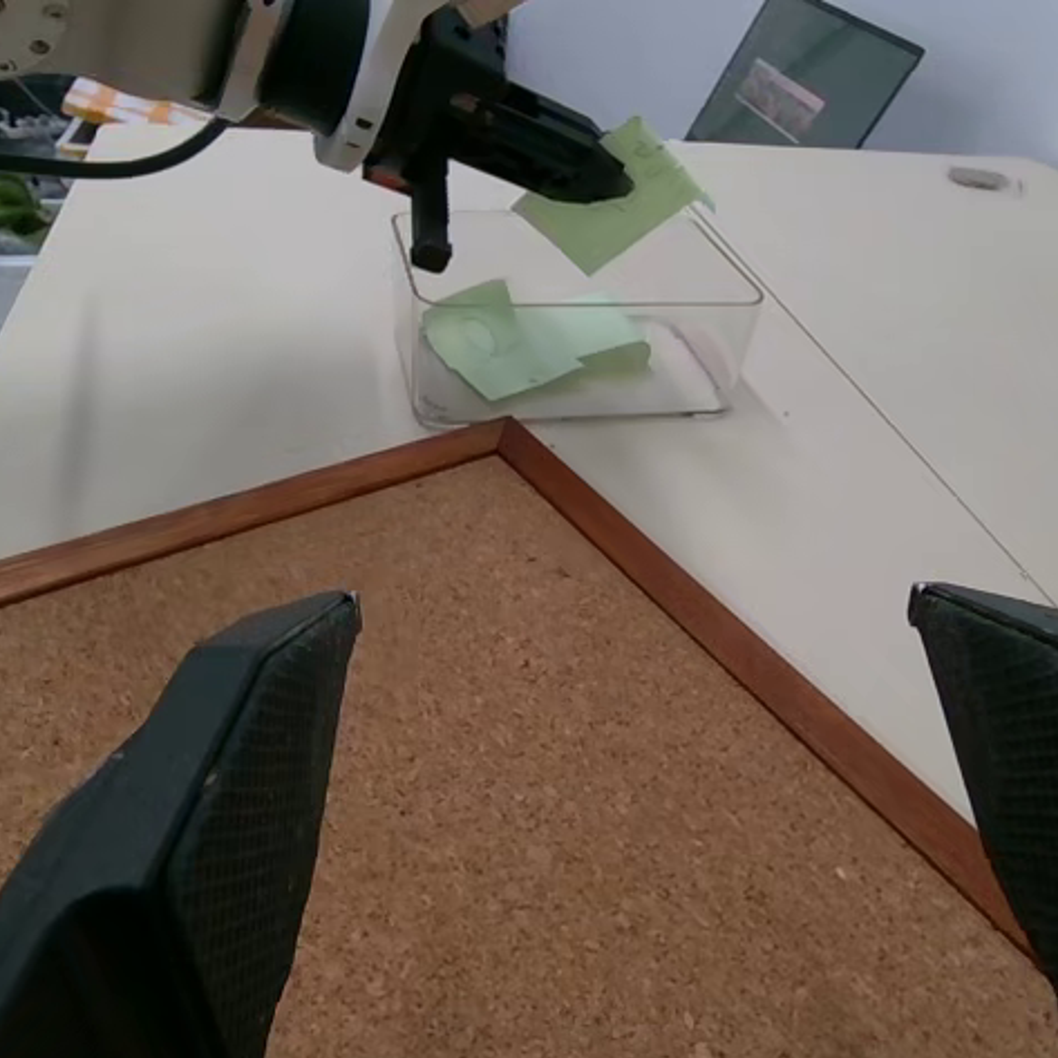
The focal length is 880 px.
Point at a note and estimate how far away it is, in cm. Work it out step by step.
Location: (598, 233)
Endpoints: (556, 246), (676, 159)
Size in pixels = sqrt((676 - 556)**2 + (246 - 159)**2) = 148 px
Real size ~ 6.1 cm
Depth = focal length * real size / size in pixels = 880 * 6.1 / 148 = 36.3 cm
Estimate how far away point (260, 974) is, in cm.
7.0
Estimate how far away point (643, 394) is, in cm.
41.3
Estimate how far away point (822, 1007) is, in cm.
18.9
